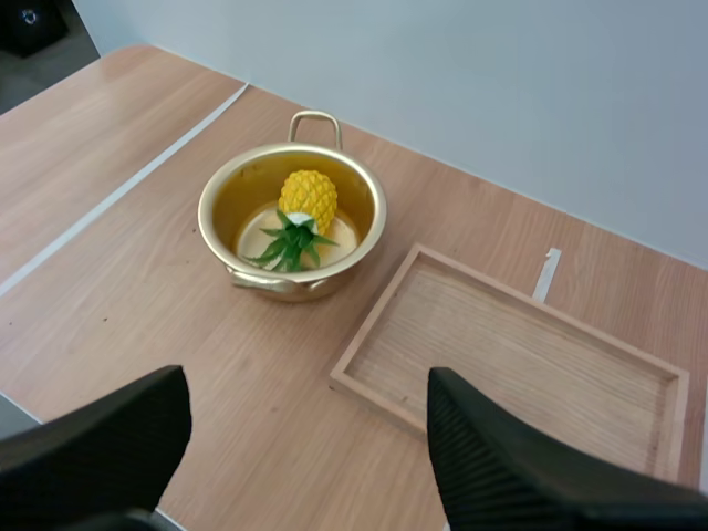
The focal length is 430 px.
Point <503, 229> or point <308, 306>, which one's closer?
point <308, 306>

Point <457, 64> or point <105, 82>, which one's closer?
point <457, 64>

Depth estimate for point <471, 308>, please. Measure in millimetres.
401 millimeters

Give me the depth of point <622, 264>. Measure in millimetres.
449 millimeters

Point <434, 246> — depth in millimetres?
451 millimeters

